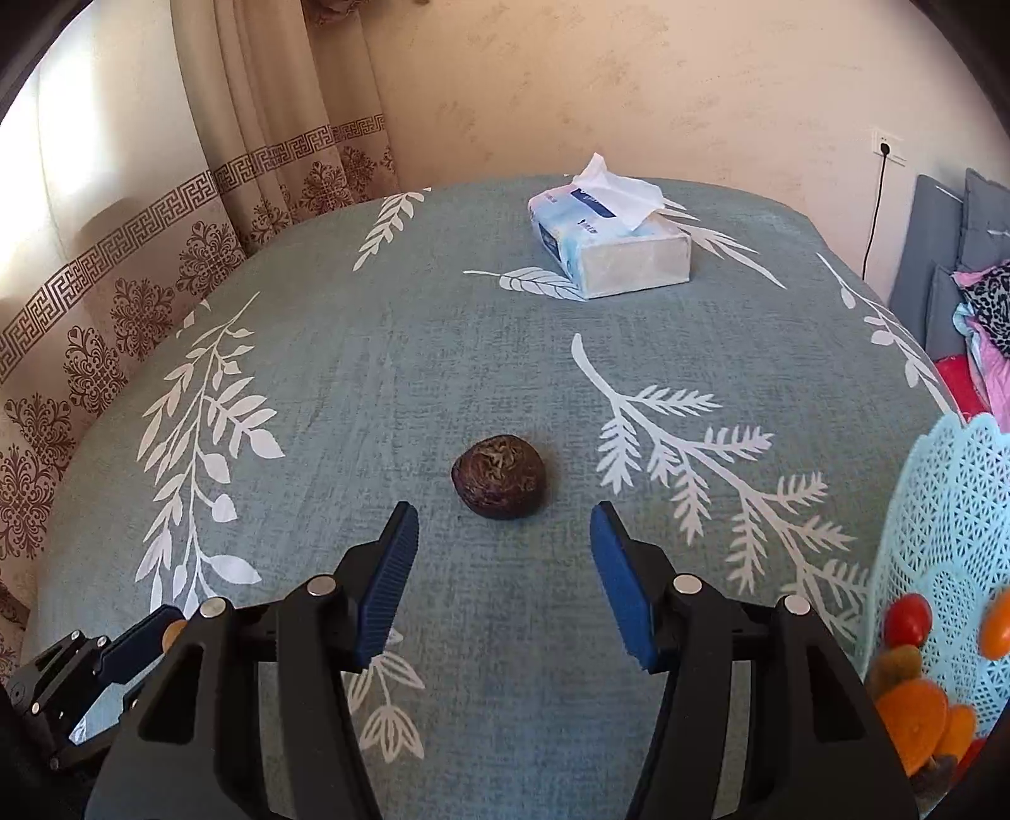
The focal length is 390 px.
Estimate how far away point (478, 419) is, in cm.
20.4
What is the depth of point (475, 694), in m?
0.115
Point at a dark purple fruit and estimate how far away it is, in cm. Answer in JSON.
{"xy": [499, 477], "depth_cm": 15.6}
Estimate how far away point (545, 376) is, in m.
0.216
